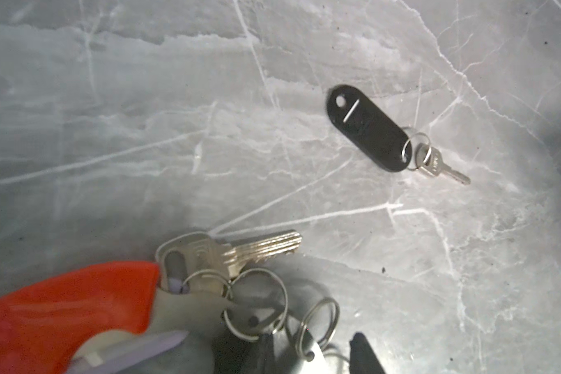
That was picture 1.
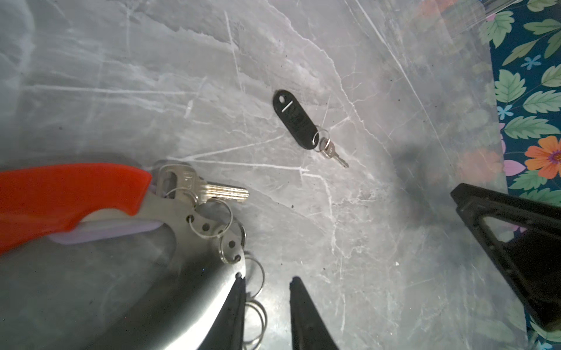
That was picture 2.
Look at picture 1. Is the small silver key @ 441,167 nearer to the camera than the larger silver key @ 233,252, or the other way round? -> The larger silver key.
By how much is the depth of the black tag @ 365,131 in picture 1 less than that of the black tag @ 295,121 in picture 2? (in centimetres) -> 2.1 cm.
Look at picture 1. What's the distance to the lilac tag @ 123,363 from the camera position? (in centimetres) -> 8.9 cm.
